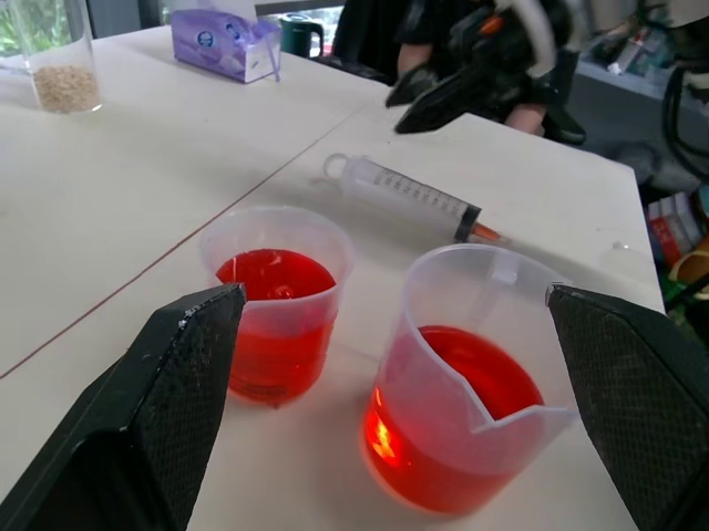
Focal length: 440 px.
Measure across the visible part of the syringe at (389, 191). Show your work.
True size ~ 19.7 cm
Endpoints: (325, 163), (502, 240)
Size in pixels = sqrt((502 - 325)**2 + (240 - 163)**2) = 193 px
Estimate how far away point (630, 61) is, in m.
1.316
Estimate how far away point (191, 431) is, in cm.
7.0
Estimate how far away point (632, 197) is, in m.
0.555
